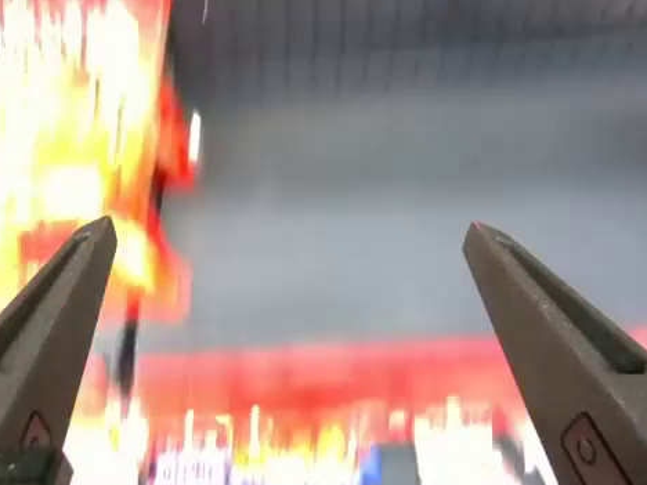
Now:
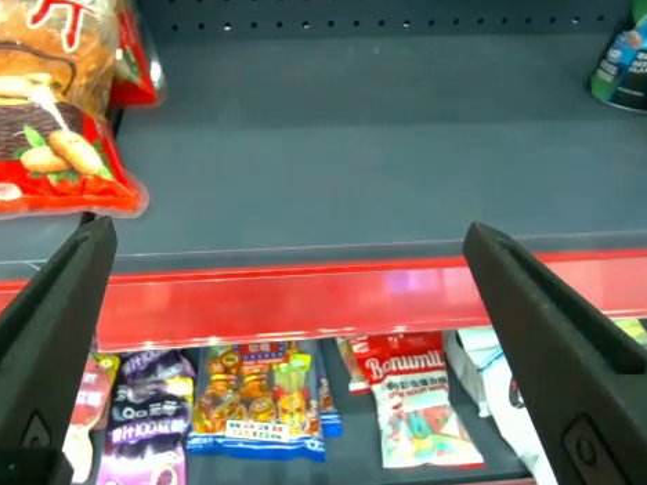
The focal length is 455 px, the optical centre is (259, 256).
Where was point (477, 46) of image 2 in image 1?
[518, 90]
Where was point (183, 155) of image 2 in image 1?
[223, 228]
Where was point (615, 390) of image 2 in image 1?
on the gripper
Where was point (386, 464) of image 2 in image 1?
out of view
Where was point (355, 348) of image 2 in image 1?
hidden
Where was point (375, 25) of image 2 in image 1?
[411, 72]
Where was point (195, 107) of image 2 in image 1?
[234, 172]
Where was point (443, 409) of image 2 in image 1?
[485, 449]
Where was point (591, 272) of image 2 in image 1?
hidden
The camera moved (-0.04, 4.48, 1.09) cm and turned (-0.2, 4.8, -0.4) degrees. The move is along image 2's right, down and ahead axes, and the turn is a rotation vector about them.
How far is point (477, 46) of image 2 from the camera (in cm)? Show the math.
In image 1: (518, 90)
Lens distortion: small
Without the rotation = (518, 90) rotated by (0.2, -4.8, 0.4) degrees = (471, 97)
Disparity in y = 97 − 46 = 51 px
Pixels from centre = 97 − 256 = -159 px
Depth = (focal length × move down − pixels from centre × move ahead) ÷ disparity = (455 × 4.48 − (-159) × 1.09) ÷ 51 = (2038.4 − (-173.31)) ÷ 51 = 2211.71 ÷ 51 = 43.4 cm
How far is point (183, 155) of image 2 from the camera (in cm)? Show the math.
In image 1: (223, 228)
Lens distortion: small
Without the rotation = (223, 228) rotated by (0.2, -4.8, 0.4) degrees = (184, 226)
Disparity in y = 226 − 155 = 71 px
Pixels from centre = 226 − 256 = -30 px
Depth = (focal length × move down − pixels from centre × move ahead) ÷ disparity = (455 × 4.48 − (-30) × 1.09) ÷ 71 = (2038.4 − (-32.7)) ÷ 71 = 2071.1 ÷ 71 = 29.2 cm
